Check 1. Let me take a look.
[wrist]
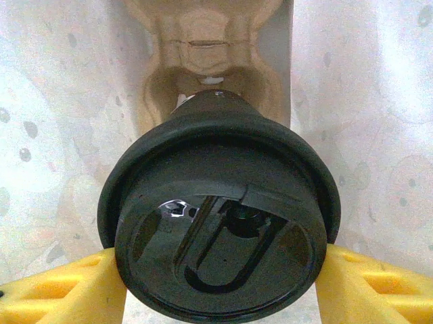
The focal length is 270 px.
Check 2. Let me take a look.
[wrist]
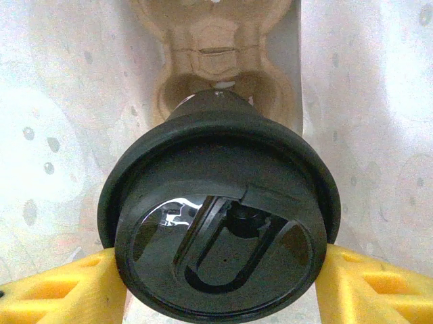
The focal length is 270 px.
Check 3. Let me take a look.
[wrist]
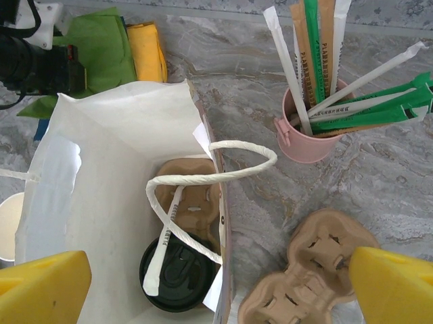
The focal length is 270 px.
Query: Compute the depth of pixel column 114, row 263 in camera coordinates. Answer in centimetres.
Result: 29.8 centimetres
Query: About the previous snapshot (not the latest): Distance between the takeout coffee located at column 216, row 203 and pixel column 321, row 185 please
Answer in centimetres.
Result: 4.1 centimetres
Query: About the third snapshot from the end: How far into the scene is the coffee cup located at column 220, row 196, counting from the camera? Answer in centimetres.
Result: 7.1 centimetres
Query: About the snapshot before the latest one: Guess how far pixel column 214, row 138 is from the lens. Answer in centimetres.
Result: 8.3 centimetres
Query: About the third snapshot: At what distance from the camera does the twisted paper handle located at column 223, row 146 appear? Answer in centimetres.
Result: 16.8 centimetres
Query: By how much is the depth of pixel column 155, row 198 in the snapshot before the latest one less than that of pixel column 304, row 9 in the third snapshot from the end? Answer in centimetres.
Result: 12.0 centimetres
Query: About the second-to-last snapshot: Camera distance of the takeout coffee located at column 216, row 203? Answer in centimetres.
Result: 7.2 centimetres
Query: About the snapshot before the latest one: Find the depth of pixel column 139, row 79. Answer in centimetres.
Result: 19.2 centimetres
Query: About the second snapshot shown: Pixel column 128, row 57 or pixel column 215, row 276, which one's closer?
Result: pixel column 215, row 276
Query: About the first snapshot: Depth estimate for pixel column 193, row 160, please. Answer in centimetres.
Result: 7.7 centimetres
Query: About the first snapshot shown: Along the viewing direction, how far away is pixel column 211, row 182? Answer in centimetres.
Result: 7.0 centimetres
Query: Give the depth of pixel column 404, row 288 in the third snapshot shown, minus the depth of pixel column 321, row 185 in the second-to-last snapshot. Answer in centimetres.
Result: -2.2 centimetres
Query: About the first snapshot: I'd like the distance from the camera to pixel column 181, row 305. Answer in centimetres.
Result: 9.3 centimetres
